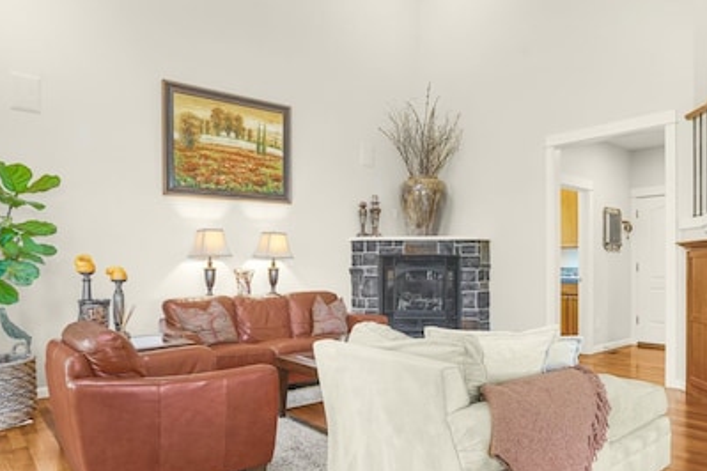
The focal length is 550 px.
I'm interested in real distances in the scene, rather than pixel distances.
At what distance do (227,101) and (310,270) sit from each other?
73.7 inches

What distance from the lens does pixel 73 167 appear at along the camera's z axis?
4638 millimetres

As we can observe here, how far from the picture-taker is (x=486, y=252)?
6.08 m

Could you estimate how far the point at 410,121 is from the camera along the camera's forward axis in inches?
269

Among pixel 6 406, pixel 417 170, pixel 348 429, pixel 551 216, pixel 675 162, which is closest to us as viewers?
pixel 348 429

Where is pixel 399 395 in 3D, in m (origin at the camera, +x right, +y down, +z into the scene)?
(0.16, 0.56, 1.90)

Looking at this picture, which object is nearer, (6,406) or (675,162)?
(6,406)

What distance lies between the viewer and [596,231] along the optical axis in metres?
6.62

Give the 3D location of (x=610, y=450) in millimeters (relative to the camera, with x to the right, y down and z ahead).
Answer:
(1095, 916, 2253)

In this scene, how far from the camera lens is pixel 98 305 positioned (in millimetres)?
4291

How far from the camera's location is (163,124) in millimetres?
5071

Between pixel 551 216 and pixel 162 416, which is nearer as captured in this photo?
pixel 162 416

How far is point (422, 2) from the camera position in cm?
713

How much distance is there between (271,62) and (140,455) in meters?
4.40

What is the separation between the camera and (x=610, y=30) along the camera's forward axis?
5124mm

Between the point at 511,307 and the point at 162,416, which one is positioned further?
the point at 511,307

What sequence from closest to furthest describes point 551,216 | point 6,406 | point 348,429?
point 348,429 → point 6,406 → point 551,216

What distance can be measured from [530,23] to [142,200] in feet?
14.0

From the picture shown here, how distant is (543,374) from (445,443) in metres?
0.56

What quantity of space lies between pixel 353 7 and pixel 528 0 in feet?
6.42

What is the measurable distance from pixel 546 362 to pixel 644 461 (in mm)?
822

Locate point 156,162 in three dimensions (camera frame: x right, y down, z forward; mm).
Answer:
(-1734, -644, 5026)

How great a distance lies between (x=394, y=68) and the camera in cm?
682
